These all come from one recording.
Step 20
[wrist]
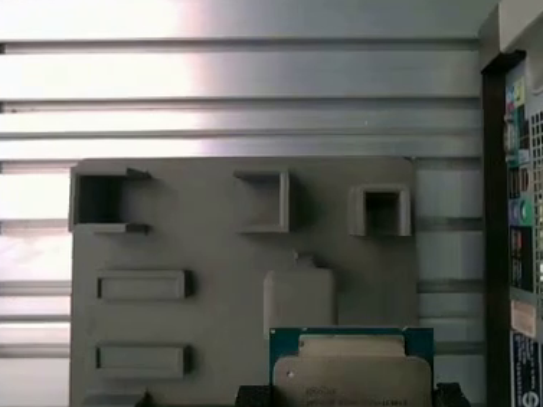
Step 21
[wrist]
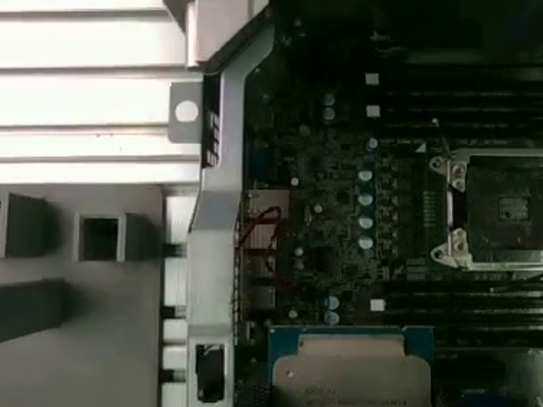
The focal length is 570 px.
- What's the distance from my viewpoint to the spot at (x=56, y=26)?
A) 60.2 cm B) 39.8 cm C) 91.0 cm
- B) 39.8 cm
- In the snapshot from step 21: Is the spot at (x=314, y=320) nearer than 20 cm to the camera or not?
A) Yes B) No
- B) No
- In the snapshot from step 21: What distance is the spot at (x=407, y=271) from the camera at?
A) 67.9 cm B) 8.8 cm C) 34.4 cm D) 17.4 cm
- C) 34.4 cm
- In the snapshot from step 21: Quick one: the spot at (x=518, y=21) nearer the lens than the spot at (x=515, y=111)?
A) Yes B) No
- A) Yes
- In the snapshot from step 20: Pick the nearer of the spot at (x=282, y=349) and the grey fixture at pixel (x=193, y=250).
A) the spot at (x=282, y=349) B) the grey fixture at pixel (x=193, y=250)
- A) the spot at (x=282, y=349)
